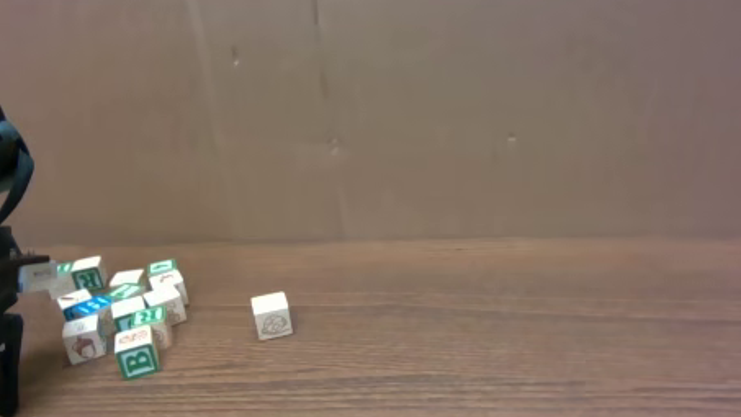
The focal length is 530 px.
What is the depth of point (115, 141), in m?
0.687
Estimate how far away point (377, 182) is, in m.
0.614
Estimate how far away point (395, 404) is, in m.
0.376
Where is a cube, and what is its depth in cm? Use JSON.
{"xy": [270, 313], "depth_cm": 46.1}
